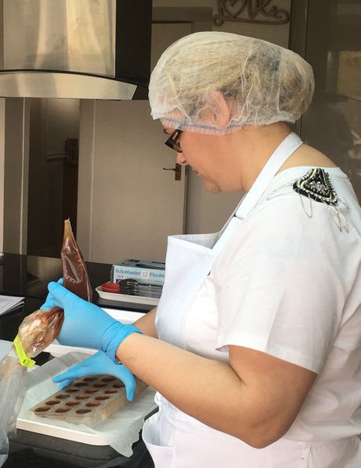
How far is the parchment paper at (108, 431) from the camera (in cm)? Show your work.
Opposite edges: (28, 375), (155, 408)
Actual size ~ 26.9 cm
Size in pixels = sqrt((155 - 28)**2 + (408 - 375)**2) = 131 px
Focal length ~ 630 px
Distance = focal length * actual size / size in pixels = 630 * 26.9 / 131 = 129.4 cm
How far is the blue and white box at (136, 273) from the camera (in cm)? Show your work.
Opposite edges: (112, 269), (164, 274)
Actual size ~ 18.5 cm
Size in pixels = sqrt((164 - 112)**2 + (274 - 269)**2) = 52 px
Distance = focal length * actual size / size in pixels = 630 * 18.5 / 52 = 224.1 cm
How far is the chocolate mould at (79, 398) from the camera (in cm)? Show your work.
Opposite edges: (31, 410), (127, 402)
Actual size ~ 19.5 cm
Size in pixels = sqrt((127 - 31)**2 + (410 - 402)**2) = 96 px
Distance = focal length * actual size / size in pixels = 630 * 19.5 / 96 = 128.0 cm
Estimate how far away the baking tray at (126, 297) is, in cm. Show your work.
Opposite edges: (97, 292), (158, 304)
Actual size ~ 21.2 cm
Size in pixels = sqrt((158 - 97)**2 + (304 - 292)**2) = 62 px
Distance = focal length * actual size / size in pixels = 630 * 21.2 / 62 = 215.4 cm
